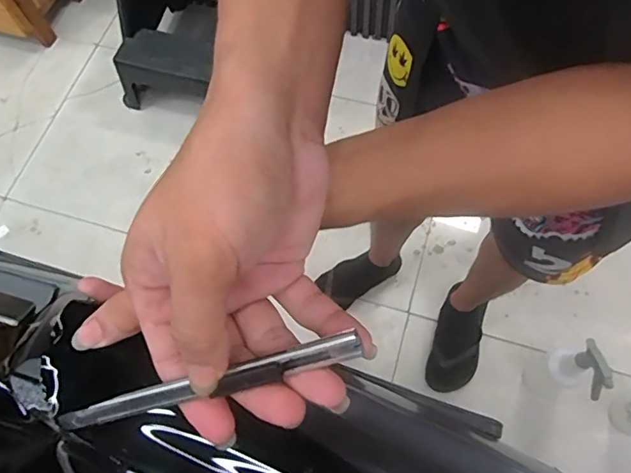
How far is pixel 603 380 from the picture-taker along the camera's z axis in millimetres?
943

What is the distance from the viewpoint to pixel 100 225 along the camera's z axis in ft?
4.660

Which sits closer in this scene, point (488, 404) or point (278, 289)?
point (278, 289)

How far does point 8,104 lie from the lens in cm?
164.1

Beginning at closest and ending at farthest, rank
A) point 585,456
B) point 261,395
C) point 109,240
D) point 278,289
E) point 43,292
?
point 261,395
point 278,289
point 43,292
point 585,456
point 109,240

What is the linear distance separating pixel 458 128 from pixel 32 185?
152.7 centimetres

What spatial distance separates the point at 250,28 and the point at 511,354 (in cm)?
120.4

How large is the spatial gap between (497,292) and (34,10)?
64.40 inches

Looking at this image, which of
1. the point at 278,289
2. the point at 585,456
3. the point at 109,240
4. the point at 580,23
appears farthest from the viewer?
the point at 109,240

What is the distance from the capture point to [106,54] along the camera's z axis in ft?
5.539

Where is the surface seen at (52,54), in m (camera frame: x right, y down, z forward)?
(-0.895, -0.618, 1.708)

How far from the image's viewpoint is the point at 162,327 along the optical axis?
8.76 inches

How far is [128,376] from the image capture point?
355 mm

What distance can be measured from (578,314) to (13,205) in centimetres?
157.4

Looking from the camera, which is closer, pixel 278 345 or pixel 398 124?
pixel 278 345

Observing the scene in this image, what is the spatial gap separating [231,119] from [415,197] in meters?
0.131

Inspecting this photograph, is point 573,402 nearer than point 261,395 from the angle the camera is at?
No

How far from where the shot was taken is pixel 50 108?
1.627 metres

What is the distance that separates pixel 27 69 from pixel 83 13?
28.0 centimetres

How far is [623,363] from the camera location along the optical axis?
1.217m

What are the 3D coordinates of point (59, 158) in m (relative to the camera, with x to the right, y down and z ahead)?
(-0.782, -0.239, 1.536)

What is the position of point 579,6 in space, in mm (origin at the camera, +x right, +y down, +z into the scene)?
(141, -123, 270)

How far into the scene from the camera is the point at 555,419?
117.9cm
